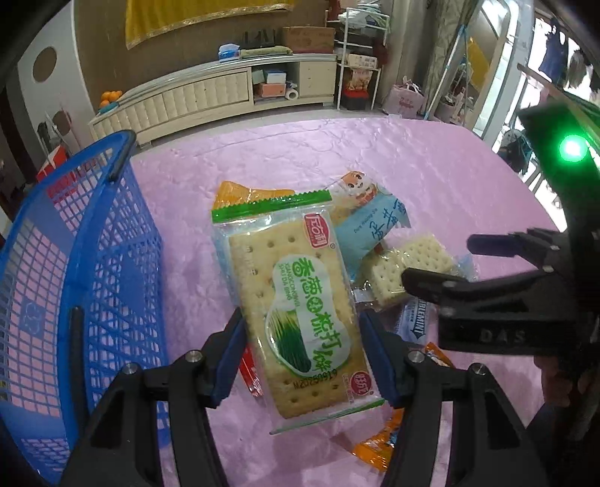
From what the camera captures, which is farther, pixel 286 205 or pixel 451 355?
pixel 451 355

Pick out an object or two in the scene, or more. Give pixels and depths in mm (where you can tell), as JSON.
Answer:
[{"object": "cracker packet", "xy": [300, 306], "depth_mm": 104}, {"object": "basket", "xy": [75, 262]}]

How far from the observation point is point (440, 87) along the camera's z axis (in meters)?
1.118

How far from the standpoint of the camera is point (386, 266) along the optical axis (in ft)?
0.532

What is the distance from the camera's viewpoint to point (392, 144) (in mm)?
346

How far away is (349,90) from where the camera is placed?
1.284 metres

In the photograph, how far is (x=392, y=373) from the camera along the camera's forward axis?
67 millimetres

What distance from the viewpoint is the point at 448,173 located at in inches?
12.35

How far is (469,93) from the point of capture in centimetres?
148.3

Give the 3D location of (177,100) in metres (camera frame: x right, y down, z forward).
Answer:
(-0.776, -0.919, 1.016)

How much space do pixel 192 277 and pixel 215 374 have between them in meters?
0.152

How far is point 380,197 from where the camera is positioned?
0.173 meters

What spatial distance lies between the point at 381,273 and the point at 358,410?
9.6 cm

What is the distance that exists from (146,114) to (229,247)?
1.548 meters

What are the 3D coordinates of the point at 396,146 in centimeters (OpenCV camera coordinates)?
(16.1, -18.2, 34.5)

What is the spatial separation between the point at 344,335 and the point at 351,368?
1.8cm

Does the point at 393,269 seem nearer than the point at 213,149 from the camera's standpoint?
Yes

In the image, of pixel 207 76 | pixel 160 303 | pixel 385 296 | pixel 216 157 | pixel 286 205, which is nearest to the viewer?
pixel 286 205
